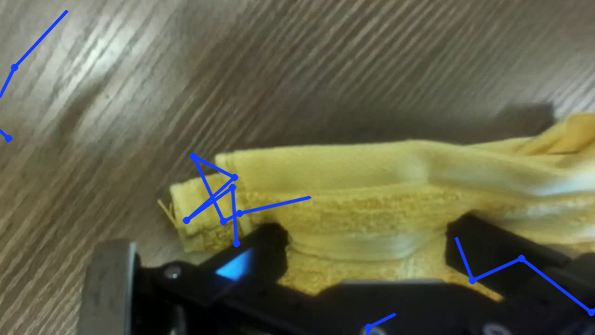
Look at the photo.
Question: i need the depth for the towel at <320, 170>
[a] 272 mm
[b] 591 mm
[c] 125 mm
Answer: c

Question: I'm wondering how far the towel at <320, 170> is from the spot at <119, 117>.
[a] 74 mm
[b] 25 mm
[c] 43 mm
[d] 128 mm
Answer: a

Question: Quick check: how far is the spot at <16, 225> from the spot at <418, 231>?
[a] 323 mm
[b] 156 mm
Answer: b

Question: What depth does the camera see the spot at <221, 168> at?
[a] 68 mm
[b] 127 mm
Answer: b

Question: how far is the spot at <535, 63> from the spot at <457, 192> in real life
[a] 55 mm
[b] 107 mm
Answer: a

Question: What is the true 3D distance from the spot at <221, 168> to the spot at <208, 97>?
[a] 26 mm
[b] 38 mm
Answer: a

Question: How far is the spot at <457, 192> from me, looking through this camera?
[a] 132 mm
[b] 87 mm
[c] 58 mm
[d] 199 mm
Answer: a

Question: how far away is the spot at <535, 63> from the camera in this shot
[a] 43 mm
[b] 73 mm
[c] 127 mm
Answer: c

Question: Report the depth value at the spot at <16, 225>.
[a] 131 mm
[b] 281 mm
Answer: a

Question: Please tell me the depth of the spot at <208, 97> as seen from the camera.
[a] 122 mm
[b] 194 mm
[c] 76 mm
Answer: a

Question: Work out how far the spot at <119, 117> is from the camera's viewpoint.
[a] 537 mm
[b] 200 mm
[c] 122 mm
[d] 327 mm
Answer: c

